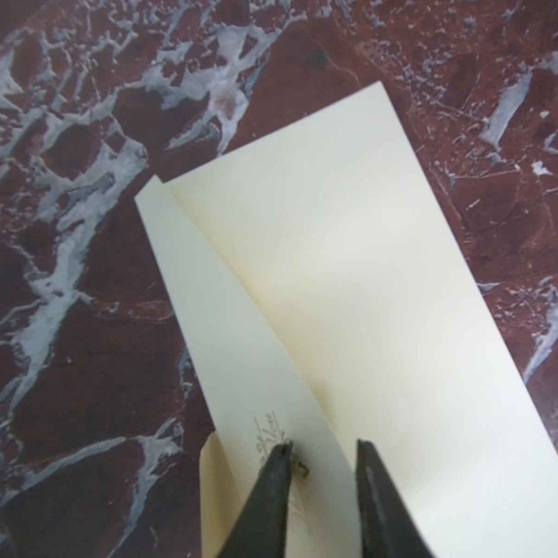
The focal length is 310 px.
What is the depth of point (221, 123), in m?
0.132
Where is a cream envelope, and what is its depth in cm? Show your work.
Location: (339, 328)
Opposite edges: (216, 436), (491, 319)
Size in the image = √((491 − 216)² + (436 − 319)²) = 299 px
Physical size ≈ 11.3 cm
Distance = focal length × physical size ÷ size in the image = 310 × 11.3 ÷ 299 = 11.7 cm
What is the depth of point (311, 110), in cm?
13.1
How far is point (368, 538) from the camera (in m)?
0.068
